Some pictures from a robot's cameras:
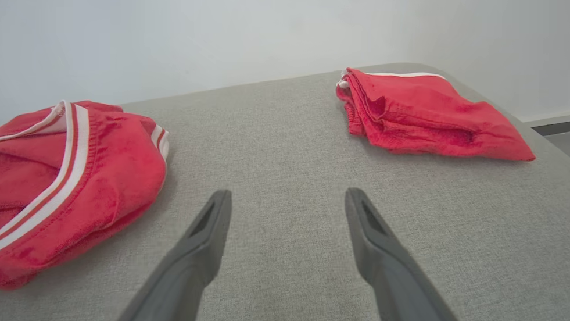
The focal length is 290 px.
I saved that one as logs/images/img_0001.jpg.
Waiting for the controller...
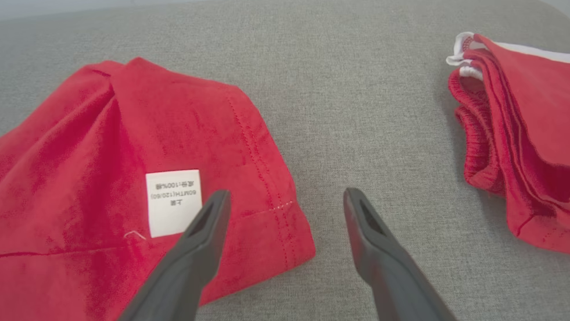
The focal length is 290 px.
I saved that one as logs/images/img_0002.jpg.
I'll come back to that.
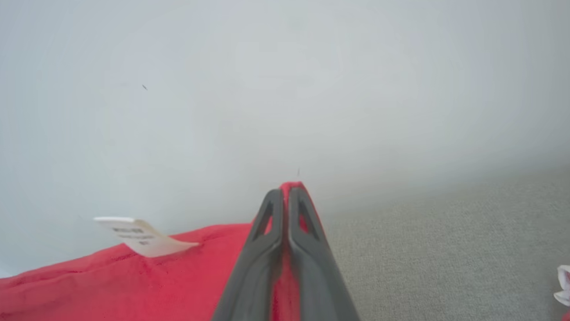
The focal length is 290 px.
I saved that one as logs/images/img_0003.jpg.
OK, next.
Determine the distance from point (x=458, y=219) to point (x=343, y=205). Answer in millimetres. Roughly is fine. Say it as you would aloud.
Two hundred sixty-two millimetres
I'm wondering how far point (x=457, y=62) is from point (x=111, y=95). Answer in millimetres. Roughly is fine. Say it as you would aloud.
Five hundred sixty-nine millimetres
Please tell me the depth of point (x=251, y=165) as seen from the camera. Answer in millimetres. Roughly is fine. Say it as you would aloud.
Five hundred sixty-two millimetres
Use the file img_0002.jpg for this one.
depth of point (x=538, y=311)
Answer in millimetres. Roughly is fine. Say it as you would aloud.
One hundred forty-five millimetres
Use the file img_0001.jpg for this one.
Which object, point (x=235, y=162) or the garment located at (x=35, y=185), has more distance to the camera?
Point (x=235, y=162)
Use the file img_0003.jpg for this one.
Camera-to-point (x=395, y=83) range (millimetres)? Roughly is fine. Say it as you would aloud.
Four hundred forty-one millimetres
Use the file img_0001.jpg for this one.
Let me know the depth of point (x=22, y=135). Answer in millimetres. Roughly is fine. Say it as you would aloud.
Two hundred thirty-seven millimetres
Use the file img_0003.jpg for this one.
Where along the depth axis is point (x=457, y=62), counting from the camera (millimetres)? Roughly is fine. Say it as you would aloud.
Four hundred twelve millimetres
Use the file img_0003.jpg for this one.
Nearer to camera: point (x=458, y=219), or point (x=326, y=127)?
Point (x=458, y=219)
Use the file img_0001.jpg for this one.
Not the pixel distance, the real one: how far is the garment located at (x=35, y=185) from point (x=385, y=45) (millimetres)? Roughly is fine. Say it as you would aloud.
Six hundred seventy-two millimetres
